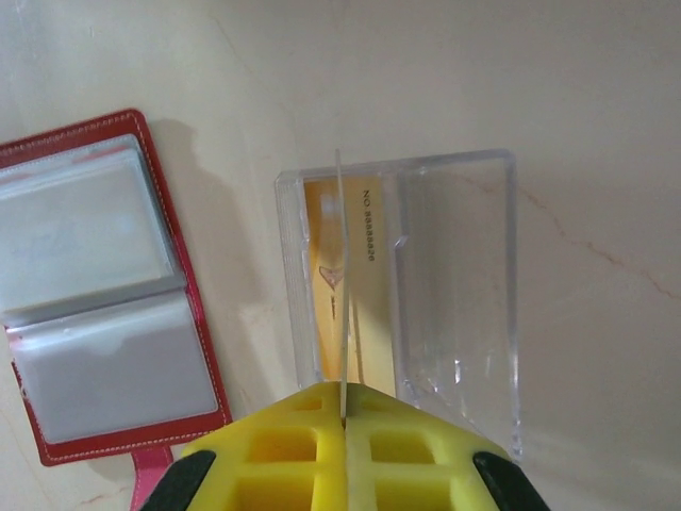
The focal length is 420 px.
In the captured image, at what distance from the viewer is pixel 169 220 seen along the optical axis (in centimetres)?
19.1

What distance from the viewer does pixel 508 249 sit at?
0.18 m

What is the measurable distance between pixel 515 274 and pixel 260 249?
11.6 cm

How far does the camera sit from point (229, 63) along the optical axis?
17.9 cm

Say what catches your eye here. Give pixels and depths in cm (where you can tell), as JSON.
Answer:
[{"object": "tan card", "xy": [372, 287], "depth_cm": 14.5}, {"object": "clear box", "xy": [458, 266]}]

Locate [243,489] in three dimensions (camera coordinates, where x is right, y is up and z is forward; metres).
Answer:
(-0.013, -0.033, 0.058)

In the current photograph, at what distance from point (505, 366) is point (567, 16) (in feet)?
0.50

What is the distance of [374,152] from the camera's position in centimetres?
18.1

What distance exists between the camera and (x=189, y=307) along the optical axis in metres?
0.20

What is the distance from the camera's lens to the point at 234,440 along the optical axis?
0.217ft

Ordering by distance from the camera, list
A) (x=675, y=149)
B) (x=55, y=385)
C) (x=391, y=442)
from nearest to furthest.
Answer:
(x=391, y=442) → (x=675, y=149) → (x=55, y=385)

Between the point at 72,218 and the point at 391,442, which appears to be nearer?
the point at 391,442

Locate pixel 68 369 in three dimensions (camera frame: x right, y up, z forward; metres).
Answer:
(-0.132, -0.056, 0.203)

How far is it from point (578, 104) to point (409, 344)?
0.412 ft

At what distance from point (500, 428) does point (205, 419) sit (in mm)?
142

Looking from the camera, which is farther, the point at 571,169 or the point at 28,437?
the point at 28,437

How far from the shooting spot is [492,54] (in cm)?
17.1

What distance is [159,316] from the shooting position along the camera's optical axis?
19.6 centimetres
